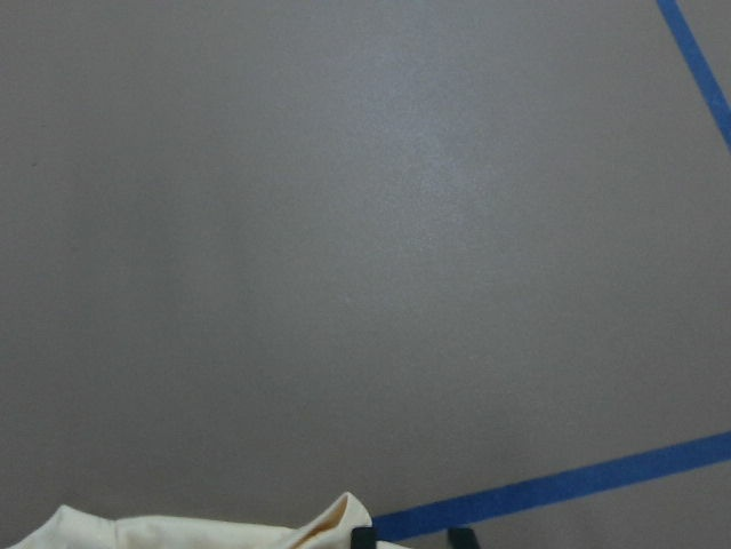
Find the depth of the spot at <380, 335>. Answer: 22.0 centimetres
From where the camera stands, is the spot at <625, 371> or the spot at <43, 26> closer? Answer: the spot at <625, 371>
Estimate depth: the spot at <327, 162>. Answer: 24.6 centimetres
Depth to the spot at <562, 356>, please. Answer: 21.6 centimetres
Does the spot at <136, 303> appear closer to the camera than the spot at <147, 18> in this picture? Write 1 for yes and 0 for no. Answer: 1
I want to know how far the spot at <43, 26> is from the spot at <136, 303>. Answer: 16.6 centimetres
Estimate the true distance between the spot at <380, 335> and the spot at <562, 356>. Answer: 7.5 centimetres
